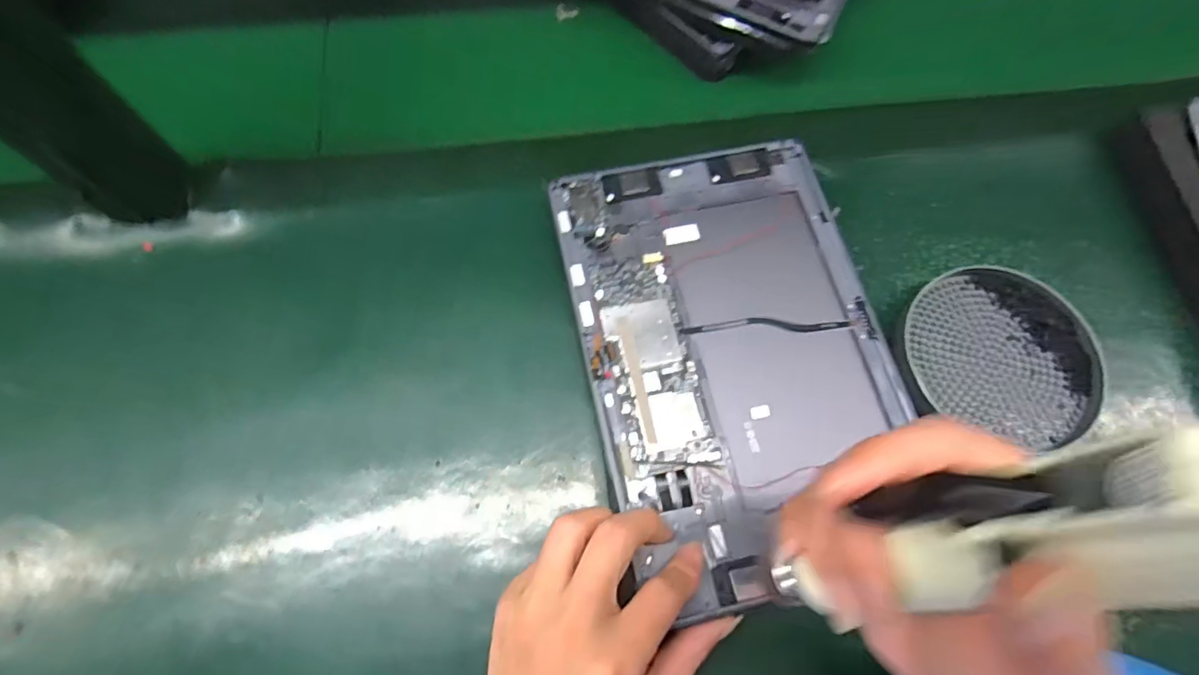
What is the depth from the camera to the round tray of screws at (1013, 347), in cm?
33.0
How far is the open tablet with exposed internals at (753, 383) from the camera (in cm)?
30.9
